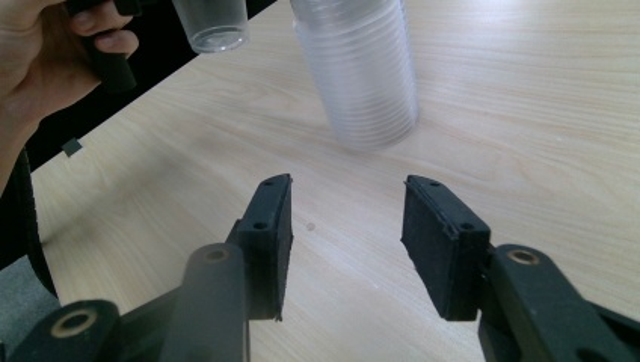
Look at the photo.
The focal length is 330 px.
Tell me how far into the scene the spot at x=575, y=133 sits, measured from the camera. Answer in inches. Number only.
7.7
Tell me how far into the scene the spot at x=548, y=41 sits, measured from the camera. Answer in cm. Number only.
26.4
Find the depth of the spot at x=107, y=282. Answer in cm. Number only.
24.2
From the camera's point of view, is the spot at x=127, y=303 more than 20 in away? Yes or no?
No
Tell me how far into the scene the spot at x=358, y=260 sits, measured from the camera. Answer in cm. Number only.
18.8
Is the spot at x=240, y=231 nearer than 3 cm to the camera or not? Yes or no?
No
